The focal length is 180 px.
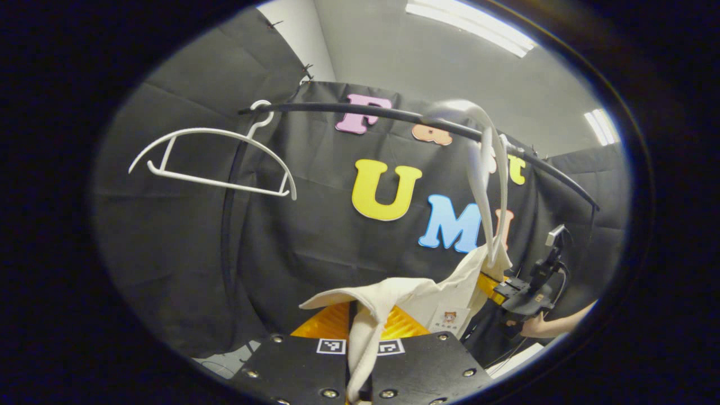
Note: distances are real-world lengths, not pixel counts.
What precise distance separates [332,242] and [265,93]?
99.8cm

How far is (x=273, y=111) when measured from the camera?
0.842 feet

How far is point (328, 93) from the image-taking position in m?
1.03

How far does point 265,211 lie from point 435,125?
83.0 centimetres

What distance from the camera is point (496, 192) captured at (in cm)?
79.5

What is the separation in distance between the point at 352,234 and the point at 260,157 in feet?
2.20

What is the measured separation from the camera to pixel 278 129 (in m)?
0.91

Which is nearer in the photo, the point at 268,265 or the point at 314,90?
the point at 268,265

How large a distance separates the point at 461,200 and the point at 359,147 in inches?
25.24

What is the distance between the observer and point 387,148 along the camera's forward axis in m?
0.93

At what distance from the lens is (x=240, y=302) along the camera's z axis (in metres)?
0.67

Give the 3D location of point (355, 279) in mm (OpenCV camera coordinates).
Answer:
(-23, 407, 780)

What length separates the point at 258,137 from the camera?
2.606 feet

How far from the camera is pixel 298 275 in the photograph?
0.77 m

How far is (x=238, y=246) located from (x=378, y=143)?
95.0cm

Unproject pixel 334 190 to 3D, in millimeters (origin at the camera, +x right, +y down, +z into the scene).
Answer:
(-122, -68, 826)

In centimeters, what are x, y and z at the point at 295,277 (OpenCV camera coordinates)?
(-31.6, 40.8, 76.8)

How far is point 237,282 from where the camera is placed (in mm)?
702

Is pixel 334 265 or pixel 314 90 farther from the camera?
pixel 314 90

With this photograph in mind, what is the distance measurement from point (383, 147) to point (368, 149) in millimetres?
86

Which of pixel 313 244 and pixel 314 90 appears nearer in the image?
pixel 313 244
